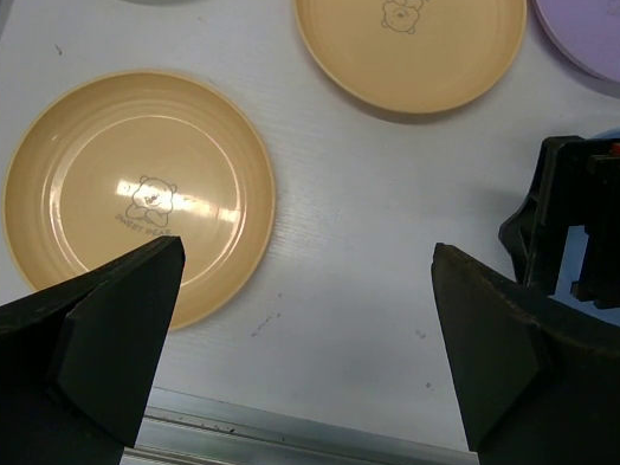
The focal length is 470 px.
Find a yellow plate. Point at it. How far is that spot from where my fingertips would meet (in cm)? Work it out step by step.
Where the fingertips would meet: pixel (304, 251), depth ≈ 14.9 cm
Yellow plate: pixel (142, 156), depth ≈ 36.7 cm
Ahead = object depth − fingertip depth = 36.7 − 14.9 = 21.8 cm
Right of the fingertips ≈ -13.7 cm
Down from the fingertips ≈ -5.1 cm
Total distance = √(ahead² + right² + down²) = √(21.8² + (-13.7)² + (-5.1)²) = 26.2 cm
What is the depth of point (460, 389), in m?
0.118
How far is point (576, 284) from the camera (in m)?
0.266
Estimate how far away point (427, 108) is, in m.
0.382
